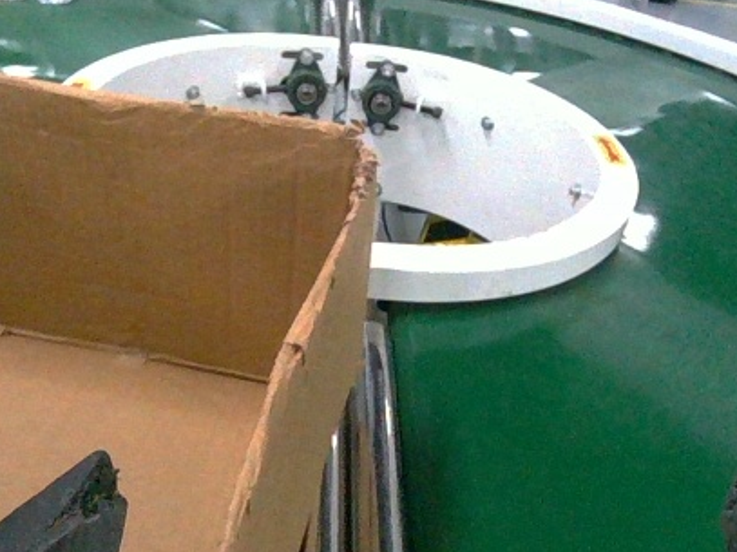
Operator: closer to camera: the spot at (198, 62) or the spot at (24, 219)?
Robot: The spot at (24, 219), by the look of it.
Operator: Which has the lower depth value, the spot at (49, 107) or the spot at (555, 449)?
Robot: The spot at (49, 107) is in front.
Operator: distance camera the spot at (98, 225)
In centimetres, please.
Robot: Estimated at 45.4 centimeters.
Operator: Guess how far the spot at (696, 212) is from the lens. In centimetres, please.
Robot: 83.7 centimeters from the camera.
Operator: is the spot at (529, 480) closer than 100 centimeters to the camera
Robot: Yes
